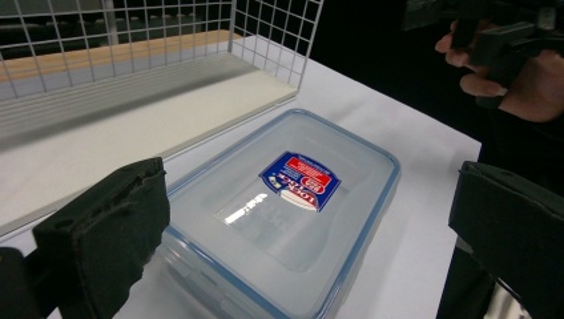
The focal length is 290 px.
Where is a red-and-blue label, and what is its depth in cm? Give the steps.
Position in the image: (298, 178)
Opposite edges: (274, 162), (328, 198)
Size in the image = √((328 - 274)² + (198 - 162)²) = 65 px
Physical size ≈ 5.0 cm
Distance = focal length × physical size / size in the image = 290 × 5.0 / 65 = 22.3 cm
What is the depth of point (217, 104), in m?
0.37
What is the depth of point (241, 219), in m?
0.18
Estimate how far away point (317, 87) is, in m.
0.51
